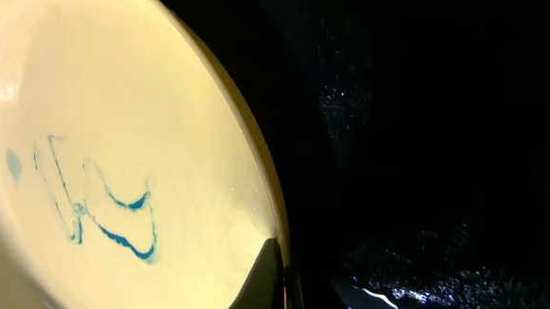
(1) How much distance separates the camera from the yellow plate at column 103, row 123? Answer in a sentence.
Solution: Measured from the camera, the yellow plate at column 103, row 123 is 11.9 cm away.
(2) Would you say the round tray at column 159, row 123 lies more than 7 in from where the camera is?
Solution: No
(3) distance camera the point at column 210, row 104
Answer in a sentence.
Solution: The z-distance from the camera to the point at column 210, row 104 is 9.7 cm.
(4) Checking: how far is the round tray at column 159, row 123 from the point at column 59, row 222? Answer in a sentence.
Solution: The segment joining the round tray at column 159, row 123 and the point at column 59, row 222 has a length of 8.9 cm.
